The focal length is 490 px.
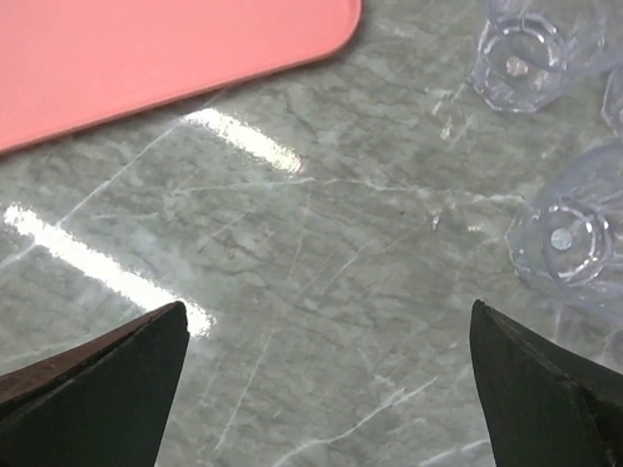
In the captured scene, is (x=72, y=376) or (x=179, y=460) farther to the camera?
(x=179, y=460)

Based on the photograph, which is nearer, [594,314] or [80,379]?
[80,379]

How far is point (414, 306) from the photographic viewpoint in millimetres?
312

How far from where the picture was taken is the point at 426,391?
0.307 metres

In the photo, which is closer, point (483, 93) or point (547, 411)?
point (547, 411)

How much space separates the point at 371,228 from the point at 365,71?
0.103 meters

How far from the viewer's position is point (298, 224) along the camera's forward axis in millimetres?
324

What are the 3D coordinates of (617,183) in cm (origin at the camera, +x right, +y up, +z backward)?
(19.6, 3.2, -30.3)

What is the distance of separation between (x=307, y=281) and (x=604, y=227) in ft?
0.635

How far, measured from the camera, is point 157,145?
33.8 cm

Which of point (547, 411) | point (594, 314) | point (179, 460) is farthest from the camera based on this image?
point (179, 460)

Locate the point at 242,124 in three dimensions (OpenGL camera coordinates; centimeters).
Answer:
(-4.5, 7.2, -33.3)

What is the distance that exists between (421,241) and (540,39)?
0.153 meters

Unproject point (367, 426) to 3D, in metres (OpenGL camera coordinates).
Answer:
(0.036, -0.124, -0.310)

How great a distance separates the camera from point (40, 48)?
0.349 meters

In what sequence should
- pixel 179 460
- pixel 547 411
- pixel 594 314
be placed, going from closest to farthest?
pixel 547 411
pixel 594 314
pixel 179 460

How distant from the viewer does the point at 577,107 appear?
1.015 feet

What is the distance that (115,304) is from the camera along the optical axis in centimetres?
33.4

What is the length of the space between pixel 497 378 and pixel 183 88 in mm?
286

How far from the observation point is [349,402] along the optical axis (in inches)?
12.30

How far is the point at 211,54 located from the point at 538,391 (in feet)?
1.005

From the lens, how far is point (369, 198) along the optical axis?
12.60 inches

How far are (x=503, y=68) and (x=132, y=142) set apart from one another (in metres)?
0.250
